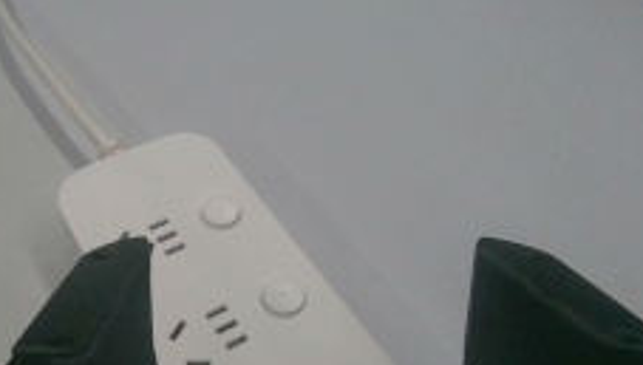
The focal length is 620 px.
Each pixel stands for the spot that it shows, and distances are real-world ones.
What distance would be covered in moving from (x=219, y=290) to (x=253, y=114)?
12.6cm

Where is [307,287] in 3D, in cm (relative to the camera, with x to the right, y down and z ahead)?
(-0.5, 3.6, 20.9)

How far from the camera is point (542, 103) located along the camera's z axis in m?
0.346

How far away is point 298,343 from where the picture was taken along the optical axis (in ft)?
0.637

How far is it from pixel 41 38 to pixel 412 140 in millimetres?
203

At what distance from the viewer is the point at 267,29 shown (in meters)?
0.356

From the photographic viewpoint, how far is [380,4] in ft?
1.271

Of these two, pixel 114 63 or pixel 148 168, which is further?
pixel 114 63

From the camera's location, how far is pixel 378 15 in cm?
37.8

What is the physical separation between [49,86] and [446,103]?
19.7cm

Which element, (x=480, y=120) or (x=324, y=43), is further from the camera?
(x=324, y=43)

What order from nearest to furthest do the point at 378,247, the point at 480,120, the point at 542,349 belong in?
1. the point at 542,349
2. the point at 378,247
3. the point at 480,120

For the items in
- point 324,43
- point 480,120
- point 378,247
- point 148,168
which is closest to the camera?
point 148,168

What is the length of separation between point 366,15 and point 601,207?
0.168 meters

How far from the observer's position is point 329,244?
10.31 inches

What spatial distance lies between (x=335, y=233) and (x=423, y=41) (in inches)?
5.97

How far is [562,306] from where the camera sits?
82 mm

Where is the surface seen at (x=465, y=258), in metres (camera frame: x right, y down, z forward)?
(0.060, 0.033, 0.268)

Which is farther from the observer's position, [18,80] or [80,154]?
[18,80]

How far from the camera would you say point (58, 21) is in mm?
336

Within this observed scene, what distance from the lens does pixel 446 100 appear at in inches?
13.23

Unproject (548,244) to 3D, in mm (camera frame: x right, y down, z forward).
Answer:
(97, 28, 281)

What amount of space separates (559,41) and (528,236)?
0.507ft
